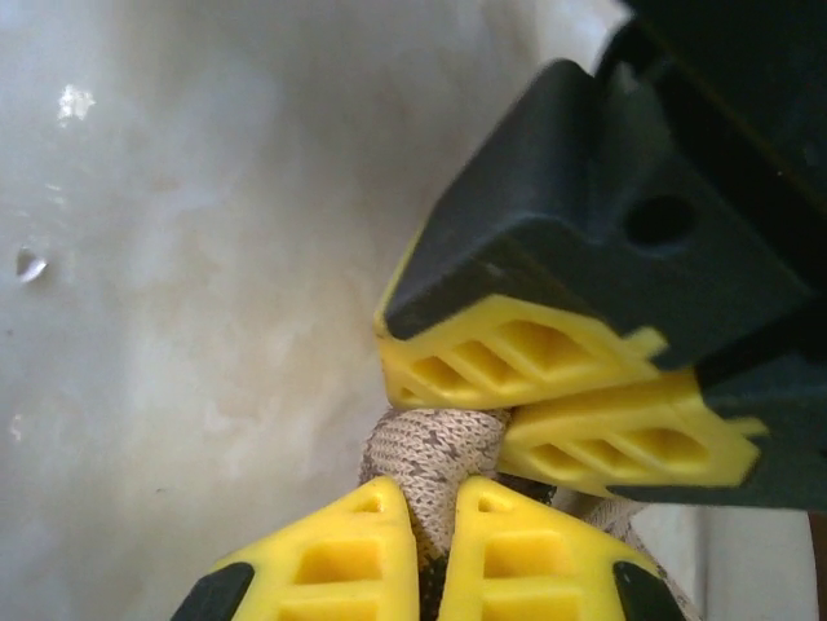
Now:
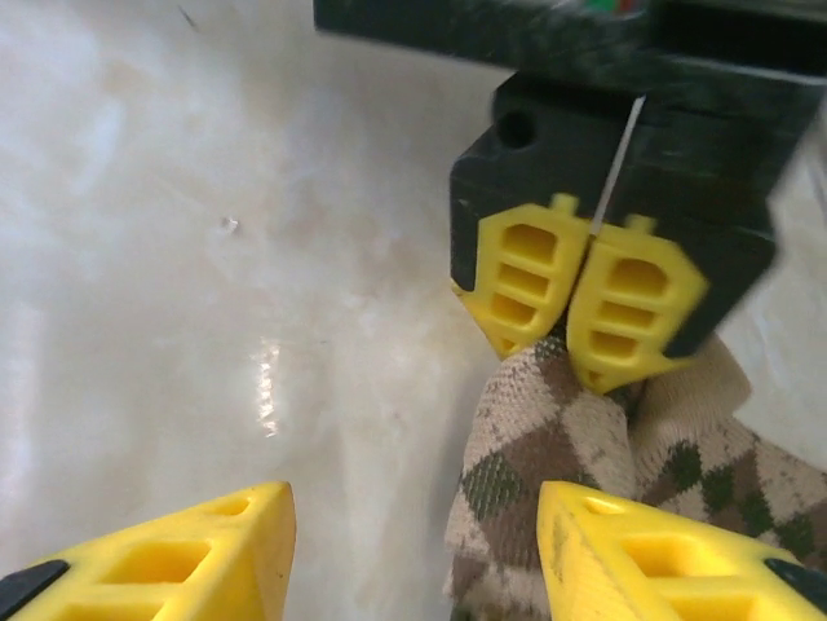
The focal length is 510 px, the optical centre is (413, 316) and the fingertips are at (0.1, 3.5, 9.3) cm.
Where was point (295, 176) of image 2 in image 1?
[175, 202]
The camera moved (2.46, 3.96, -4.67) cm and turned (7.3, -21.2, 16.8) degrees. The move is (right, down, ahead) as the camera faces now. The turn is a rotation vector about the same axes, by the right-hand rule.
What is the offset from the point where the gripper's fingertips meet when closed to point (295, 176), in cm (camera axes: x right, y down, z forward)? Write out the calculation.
Same point in image 1: (175, 202)
Lens distortion: small
Without the rotation = (175, 202) rotated by (-7.3, 21.2, -16.8) degrees = (368, 316)
Disparity in y = 316 - 176 = 140 px
Pixels from centre = 316 - 316 = 0 px
Depth = (focal length * move down - pixels from centre * move ahead) / disparity = (510 * 3.96 - 0 * (-4.67)) / 140 = (2019.6 - 0) / 140 = 2019.6 / 140 = 14.4 cm
Right of the camera = (x - centre x) * depth / focal length = (295 - 413) * 14.4 / 510 = -3.3 cm
Down from the camera = (y - centre y) * depth / focal length = (176 - 316) * 14.4 / 510 = -4.0 cm
From the fingertips = (right, down, depth) - fingertips = (-3.3, -4.0, 14.4) - (0.1, 3.5, 9.3) = (-3.4, -7.5, 5.1) cm
Would closing now pinch that exact spot? no
